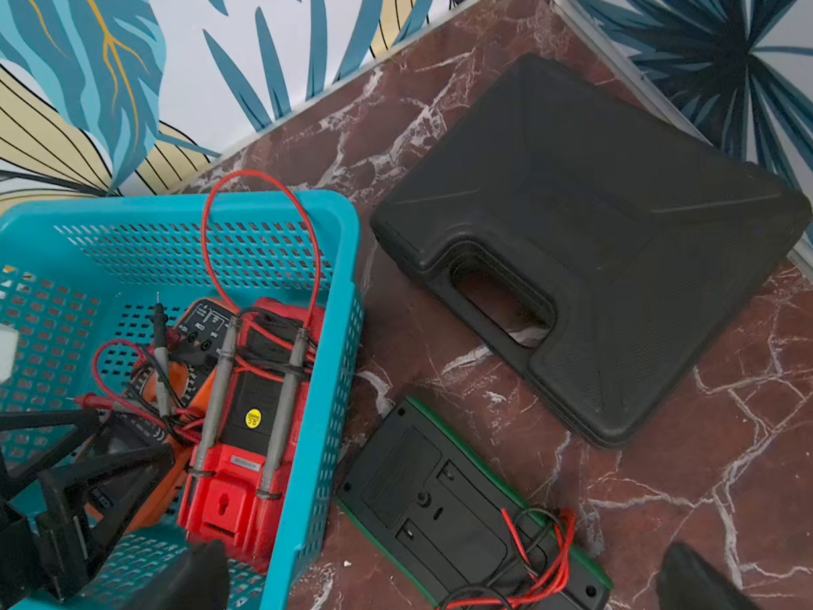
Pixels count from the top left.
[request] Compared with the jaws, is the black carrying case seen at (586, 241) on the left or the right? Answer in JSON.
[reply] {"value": "right"}
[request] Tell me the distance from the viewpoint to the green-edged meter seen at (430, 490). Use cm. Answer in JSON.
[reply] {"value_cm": 29.8}
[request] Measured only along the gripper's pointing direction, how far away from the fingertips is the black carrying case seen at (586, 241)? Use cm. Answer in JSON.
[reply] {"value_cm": 21.5}
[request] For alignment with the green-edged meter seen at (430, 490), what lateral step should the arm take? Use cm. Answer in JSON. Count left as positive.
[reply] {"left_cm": 0.4}
